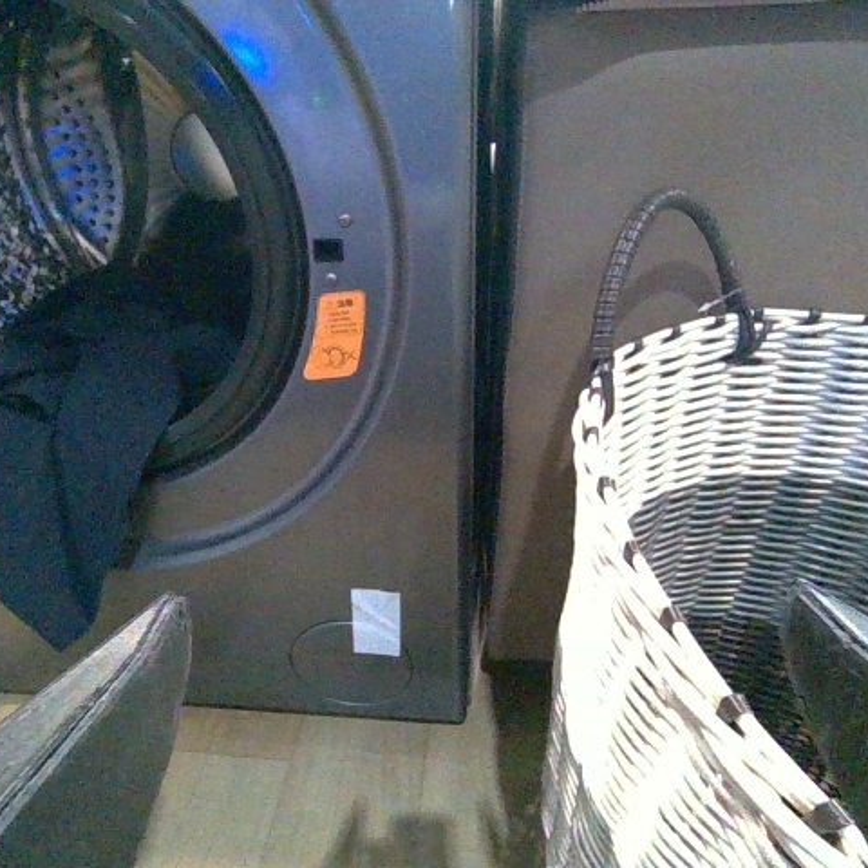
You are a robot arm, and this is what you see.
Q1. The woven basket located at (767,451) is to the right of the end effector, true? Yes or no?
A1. Yes

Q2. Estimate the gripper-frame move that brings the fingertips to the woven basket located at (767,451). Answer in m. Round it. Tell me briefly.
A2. You'd move 0.22 m right, 0.16 m down and 0.32 m forward.

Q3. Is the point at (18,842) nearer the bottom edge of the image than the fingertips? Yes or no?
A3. Yes.

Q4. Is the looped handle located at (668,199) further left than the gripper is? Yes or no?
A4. No

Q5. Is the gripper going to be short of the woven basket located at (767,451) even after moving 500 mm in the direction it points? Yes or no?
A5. No

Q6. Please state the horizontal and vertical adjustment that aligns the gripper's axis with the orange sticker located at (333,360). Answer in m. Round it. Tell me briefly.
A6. Shift 0.05 m left and 0.11 m down.

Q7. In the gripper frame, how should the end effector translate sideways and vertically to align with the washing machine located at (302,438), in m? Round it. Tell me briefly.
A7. Move the gripper 0.08 m left and 0.16 m down.

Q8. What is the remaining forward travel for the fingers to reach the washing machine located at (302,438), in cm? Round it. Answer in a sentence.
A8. The axial distance from the jaws to the washing machine located at (302,438) is 34 cm.

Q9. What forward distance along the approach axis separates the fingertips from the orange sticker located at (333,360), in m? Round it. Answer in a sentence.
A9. The axial distance from the jaws to the orange sticker located at (333,360) is 0.33 m.

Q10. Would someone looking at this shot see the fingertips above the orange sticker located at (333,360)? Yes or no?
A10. No.

